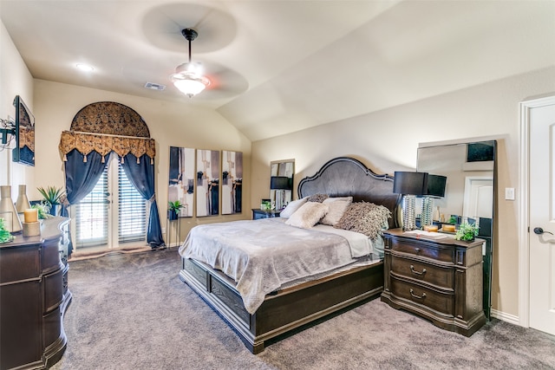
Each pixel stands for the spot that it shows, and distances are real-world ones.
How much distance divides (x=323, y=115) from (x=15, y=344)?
14.9 ft

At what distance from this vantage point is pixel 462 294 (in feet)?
8.15

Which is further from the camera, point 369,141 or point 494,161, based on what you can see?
point 369,141

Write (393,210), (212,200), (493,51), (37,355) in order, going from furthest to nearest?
(212,200) → (393,210) → (493,51) → (37,355)

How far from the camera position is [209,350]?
7.32ft

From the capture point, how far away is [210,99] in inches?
215

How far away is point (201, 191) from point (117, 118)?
2159 millimetres

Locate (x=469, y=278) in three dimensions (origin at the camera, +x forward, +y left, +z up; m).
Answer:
(2.54, -1.82, -0.89)

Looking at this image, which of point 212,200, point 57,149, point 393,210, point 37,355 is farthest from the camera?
point 212,200

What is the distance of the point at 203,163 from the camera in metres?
6.04

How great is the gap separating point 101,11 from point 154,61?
1.08m

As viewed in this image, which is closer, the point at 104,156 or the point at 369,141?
the point at 369,141

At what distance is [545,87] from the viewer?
2.49 metres

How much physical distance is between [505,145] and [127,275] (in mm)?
5031

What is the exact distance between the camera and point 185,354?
2176mm

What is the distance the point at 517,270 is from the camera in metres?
2.67

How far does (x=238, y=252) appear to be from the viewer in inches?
98.5

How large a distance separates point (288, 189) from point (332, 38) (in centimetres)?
307

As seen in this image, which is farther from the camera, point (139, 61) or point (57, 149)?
point (57, 149)

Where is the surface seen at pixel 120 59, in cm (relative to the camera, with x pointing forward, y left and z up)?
(369, 215, 173)

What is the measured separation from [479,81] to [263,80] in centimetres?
289

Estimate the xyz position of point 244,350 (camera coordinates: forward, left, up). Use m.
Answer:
(2.23, 0.27, -1.38)

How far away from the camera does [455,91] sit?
313 centimetres
